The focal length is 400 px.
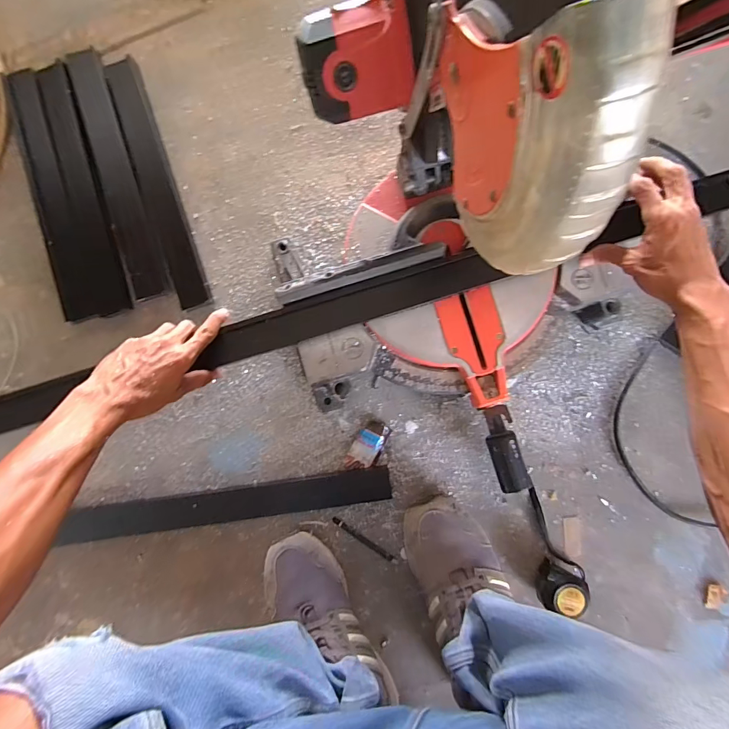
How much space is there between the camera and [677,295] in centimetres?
41.3

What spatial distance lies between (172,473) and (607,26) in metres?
0.634

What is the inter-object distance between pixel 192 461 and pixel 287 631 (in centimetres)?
26.3

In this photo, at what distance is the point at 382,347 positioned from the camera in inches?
20.94

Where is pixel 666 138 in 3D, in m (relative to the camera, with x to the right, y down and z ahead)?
(0.445, -0.333, 0.596)

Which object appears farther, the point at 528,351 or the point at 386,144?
the point at 386,144

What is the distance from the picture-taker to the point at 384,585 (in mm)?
565

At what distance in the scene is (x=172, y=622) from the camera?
0.568 meters

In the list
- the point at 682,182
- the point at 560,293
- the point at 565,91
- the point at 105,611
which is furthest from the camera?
the point at 105,611

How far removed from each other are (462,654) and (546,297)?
0.413 metres

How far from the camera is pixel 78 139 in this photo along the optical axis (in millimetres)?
589

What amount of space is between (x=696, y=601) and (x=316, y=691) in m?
0.515

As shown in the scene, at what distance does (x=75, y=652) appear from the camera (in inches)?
10.47

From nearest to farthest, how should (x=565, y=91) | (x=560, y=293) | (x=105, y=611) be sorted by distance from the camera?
(x=565, y=91) → (x=560, y=293) → (x=105, y=611)

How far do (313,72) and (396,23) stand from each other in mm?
85

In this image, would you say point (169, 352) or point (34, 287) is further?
point (34, 287)

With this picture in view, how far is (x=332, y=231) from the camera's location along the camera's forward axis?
0.595 meters

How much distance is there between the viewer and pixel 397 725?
1.254ft

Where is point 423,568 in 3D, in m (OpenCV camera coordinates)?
(0.075, 0.257, 0.509)

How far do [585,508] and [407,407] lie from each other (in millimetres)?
282

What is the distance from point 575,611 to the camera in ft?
1.667

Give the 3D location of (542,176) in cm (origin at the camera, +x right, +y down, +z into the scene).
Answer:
(9.9, -10.4, 22.4)
